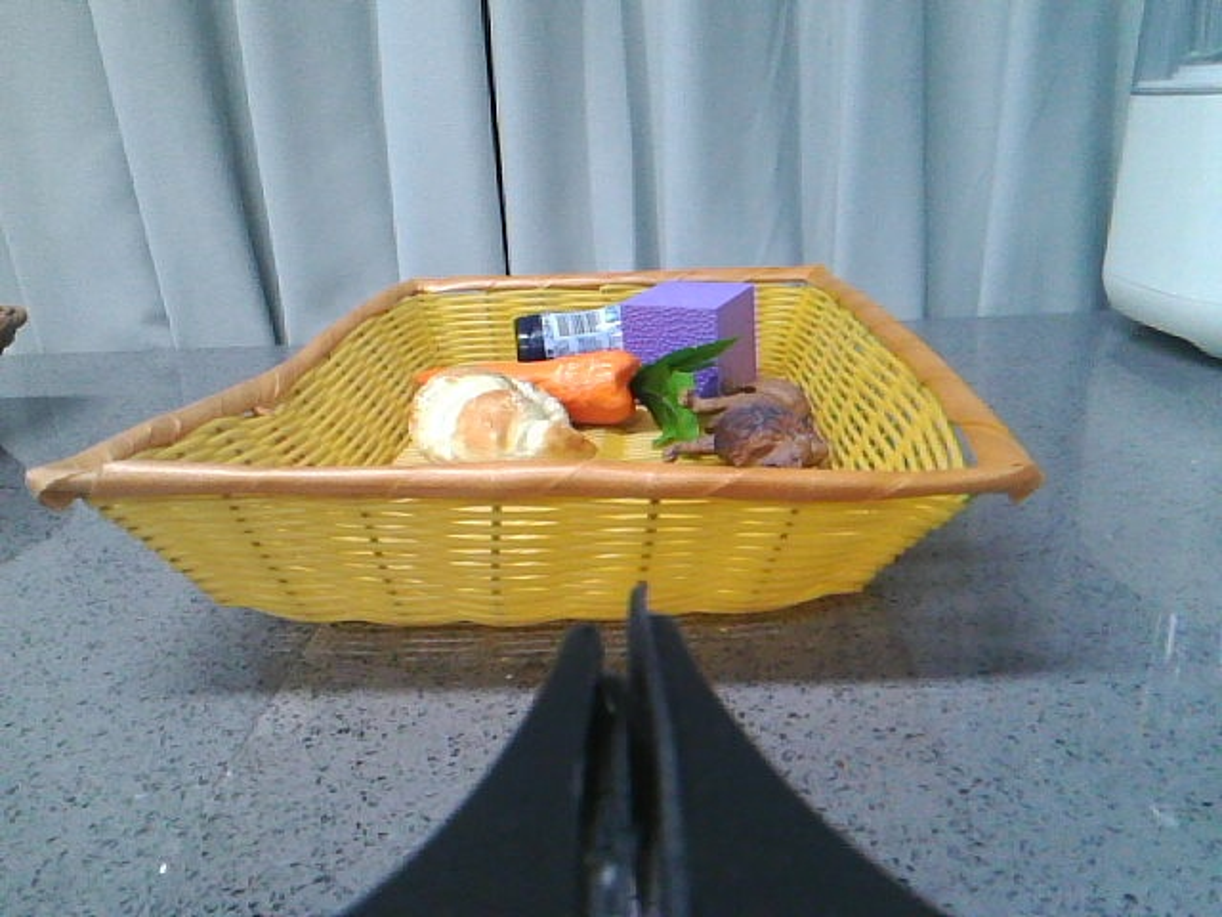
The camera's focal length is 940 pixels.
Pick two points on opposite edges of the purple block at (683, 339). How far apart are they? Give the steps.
Physical span ≈ 8.1 cm
Edges: (623, 339), (757, 339)
Span in pixels = 757 - 623 = 134 px
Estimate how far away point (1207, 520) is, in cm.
39.5
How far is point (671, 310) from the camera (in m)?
0.518
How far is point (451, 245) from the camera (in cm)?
75.1
